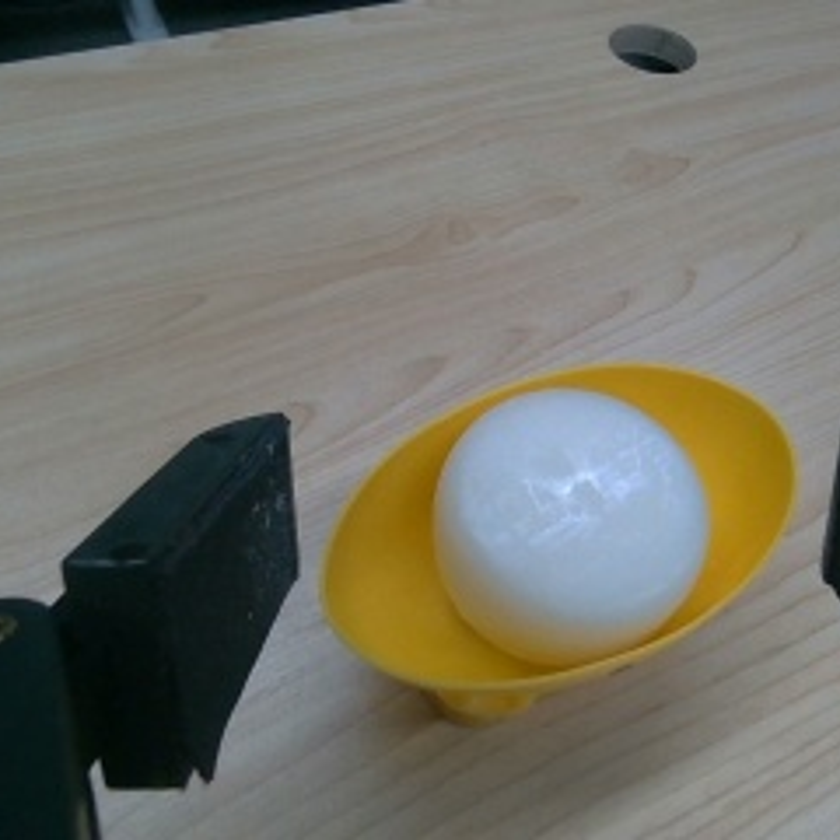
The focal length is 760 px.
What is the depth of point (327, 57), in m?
0.38
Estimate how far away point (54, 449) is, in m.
0.24
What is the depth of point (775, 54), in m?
0.43
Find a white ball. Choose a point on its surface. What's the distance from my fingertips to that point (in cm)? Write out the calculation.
Where the fingertips would meet: pixel (551, 471), depth ≈ 11.4 cm
White ball: pixel (572, 505), depth ≈ 17.3 cm
Ahead = object depth - fingertip depth = 17.3 - 11.4 = 5.9 cm
Right of the fingertips ≈ 1.0 cm
Down from the fingertips ≈ 1.2 cm
Distance = √(ahead² + right² + down²) = √(5.9² + 1.0² + 1.2²) = 6.1 cm
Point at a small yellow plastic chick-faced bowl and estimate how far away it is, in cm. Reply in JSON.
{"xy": [397, 621], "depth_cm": 18.0}
